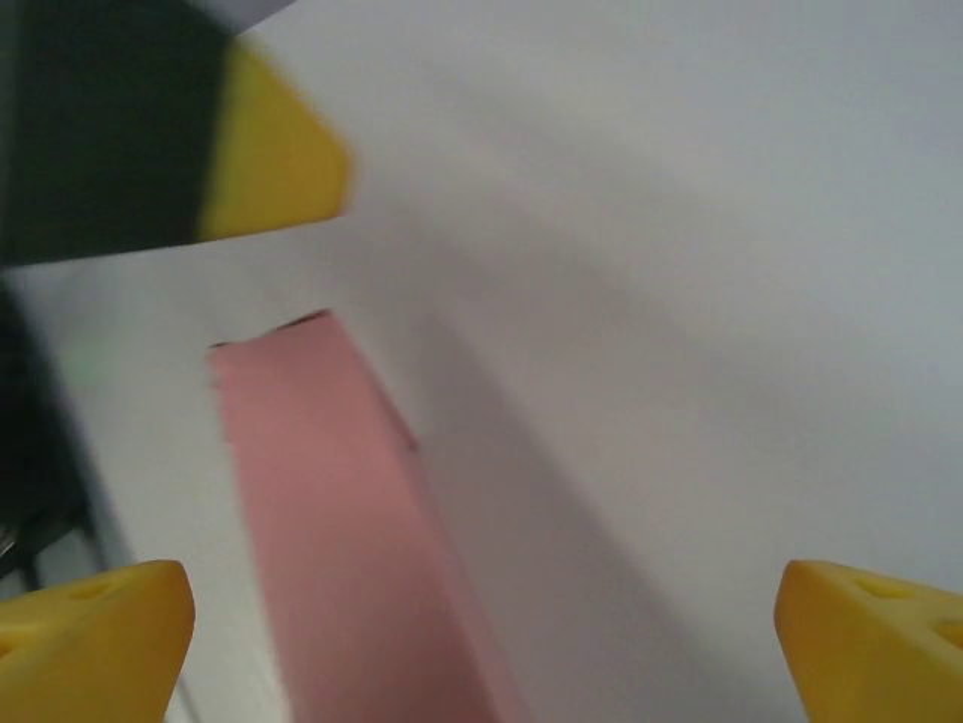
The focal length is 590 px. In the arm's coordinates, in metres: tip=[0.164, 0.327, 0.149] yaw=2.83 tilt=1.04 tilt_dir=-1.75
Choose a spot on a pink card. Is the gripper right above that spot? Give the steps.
Pink card: at (355, 505)
Where the gripper would land: (573, 664)
Gap right in the image ≈ -0.041 m
Gap up in the image ≈ 0.028 m
Image right, in the arm's axes = (cos(yaw), sin(yaw)) = (cos(2.83), sin(2.83)) = (-0.952, 0.307)
Image up, in the arm's axes = (-sin(yaw), cos(yaw)) = (-0.307, -0.952)
Move = gap right × image right + gap up × image up = -0.041 × (-0.952, 0.307) + 0.028 × (-0.307, -0.952) = (0.030, -0.039) m
Goal = tip + move = (0.164, 0.327) + (0.030, -0.039) = (0.194, 0.288) m
Length of the move = √(0.030² + (-0.039)²) = 0.049 m
Lined up (within 0.02 m)? 0.049 ≥ 0.02, so no
